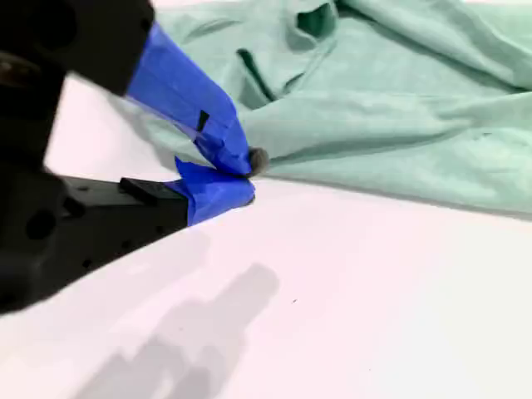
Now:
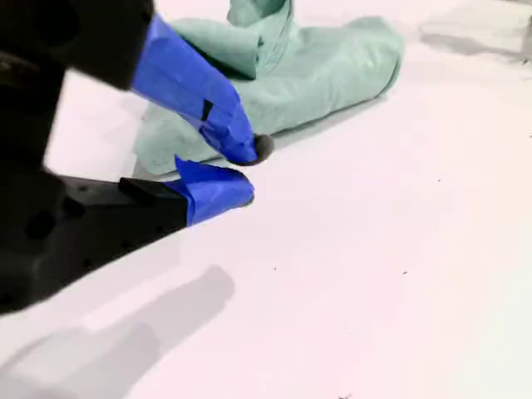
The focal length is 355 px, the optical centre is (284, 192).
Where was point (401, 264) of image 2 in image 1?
[323, 278]
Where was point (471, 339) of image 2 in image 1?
[380, 344]
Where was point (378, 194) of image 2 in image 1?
[304, 200]
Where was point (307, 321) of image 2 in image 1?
[242, 354]
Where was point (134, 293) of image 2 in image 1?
[96, 355]
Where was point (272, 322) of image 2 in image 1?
[212, 362]
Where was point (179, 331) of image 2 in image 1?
[137, 385]
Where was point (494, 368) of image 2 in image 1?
[397, 369]
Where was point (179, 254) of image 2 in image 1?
[128, 309]
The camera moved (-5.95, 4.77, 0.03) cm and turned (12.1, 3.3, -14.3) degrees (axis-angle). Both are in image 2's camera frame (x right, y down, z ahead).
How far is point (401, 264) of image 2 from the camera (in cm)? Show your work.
In image 1: (323, 278)
Lens distortion: too large to triangulate
Estimated depth ≈ 16.1 cm
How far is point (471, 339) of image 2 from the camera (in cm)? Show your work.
In image 1: (380, 344)
Lens distortion: too large to triangulate
Estimated depth ≈ 13.5 cm
